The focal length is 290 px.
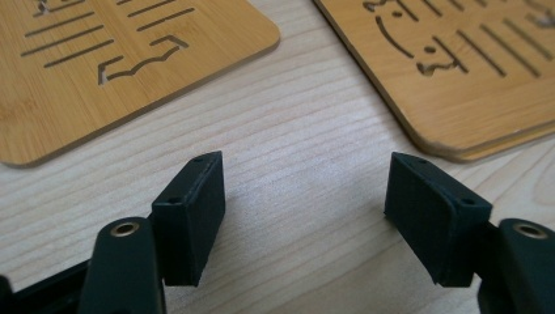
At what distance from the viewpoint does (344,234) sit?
10.1 centimetres

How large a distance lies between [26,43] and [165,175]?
0.372ft

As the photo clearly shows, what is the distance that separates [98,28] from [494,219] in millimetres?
207

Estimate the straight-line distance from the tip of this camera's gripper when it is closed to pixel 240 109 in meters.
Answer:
0.043

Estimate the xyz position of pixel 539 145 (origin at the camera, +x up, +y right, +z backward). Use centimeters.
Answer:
(0.5, 11.3, -12.2)

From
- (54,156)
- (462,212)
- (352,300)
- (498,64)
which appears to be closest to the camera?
(462,212)

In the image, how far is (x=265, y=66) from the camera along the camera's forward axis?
14.4 cm

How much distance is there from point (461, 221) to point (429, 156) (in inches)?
2.46

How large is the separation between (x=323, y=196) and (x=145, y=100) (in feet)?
0.294

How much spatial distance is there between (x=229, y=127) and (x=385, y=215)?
73 millimetres

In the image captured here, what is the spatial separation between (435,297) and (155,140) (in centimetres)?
11.9

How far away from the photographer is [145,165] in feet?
0.374

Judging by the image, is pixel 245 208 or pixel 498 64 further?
pixel 498 64

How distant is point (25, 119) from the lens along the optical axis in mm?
121

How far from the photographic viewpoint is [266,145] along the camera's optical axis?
12.0 cm

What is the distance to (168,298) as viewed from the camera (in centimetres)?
8.8

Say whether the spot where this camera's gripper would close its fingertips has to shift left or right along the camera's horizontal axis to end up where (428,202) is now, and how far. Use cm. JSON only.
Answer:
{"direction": "right", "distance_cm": 2.8}

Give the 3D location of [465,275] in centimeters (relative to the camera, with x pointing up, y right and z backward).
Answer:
(-2.8, 4.5, -6.7)

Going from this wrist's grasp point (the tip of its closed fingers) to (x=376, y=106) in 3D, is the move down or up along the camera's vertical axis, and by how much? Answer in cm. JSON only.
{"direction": "up", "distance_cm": 3.1}

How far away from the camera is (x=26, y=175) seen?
11.1 cm

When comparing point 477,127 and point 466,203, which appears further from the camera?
point 477,127

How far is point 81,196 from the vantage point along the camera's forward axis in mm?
107

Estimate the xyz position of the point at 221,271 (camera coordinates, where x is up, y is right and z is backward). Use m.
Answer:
(-0.038, -0.019, -0.094)

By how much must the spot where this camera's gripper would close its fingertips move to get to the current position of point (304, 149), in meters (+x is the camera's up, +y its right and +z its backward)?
(0.011, 0.001, -0.006)

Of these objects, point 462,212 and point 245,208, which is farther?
point 245,208

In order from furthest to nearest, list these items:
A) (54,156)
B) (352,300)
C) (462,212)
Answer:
(54,156) → (352,300) → (462,212)

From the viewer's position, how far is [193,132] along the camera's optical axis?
0.123 meters
